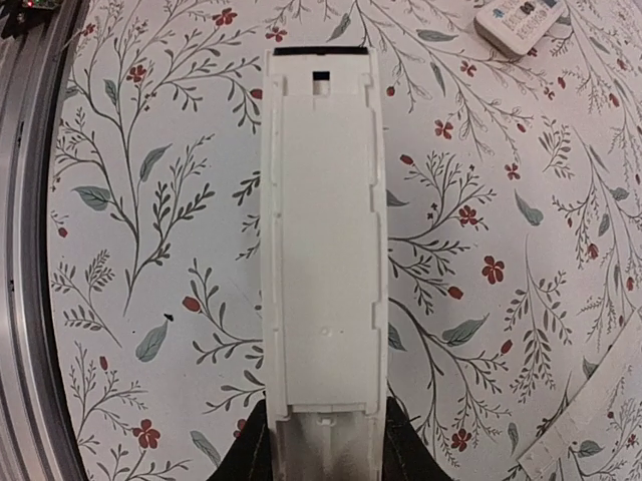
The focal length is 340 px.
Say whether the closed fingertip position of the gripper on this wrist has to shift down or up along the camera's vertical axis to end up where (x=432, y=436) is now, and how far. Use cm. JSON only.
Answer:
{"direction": "down", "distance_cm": 6.2}

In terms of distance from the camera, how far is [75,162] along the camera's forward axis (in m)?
0.19

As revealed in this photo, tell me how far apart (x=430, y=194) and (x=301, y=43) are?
0.440 feet

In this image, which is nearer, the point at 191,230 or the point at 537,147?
the point at 191,230

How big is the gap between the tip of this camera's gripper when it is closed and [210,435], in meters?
0.11

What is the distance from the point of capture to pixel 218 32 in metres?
0.21

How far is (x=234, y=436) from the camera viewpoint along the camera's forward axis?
0.532 feet

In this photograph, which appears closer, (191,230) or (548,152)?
(191,230)

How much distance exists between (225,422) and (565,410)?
0.716ft

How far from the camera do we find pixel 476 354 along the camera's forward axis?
0.581 feet

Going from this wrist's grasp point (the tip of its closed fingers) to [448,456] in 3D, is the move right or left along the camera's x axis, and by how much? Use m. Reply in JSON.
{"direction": "right", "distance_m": 0.073}

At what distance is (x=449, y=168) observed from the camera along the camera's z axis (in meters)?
0.20

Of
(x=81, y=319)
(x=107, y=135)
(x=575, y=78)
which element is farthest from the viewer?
(x=575, y=78)

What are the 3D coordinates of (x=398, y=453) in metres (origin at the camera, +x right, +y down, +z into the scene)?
(0.017, 0.048, 0.065)

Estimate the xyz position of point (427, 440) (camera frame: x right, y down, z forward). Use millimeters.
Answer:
(60, 116, 167)

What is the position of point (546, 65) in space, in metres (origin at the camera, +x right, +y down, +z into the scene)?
(0.190, -0.146, 0.222)

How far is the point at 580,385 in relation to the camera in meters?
0.17

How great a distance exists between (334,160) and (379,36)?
19.3 centimetres

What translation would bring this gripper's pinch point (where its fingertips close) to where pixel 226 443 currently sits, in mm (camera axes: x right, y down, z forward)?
(-55, 61, 68)

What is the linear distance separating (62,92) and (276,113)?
0.24 meters

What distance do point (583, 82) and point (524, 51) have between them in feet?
0.28

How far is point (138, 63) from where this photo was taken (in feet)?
0.66

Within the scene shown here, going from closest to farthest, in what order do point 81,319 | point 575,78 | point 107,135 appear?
point 81,319
point 107,135
point 575,78

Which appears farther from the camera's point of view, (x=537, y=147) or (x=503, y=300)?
(x=537, y=147)

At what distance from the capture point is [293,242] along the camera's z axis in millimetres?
74

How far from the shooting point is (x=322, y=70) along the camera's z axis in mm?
76

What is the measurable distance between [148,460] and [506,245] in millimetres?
253
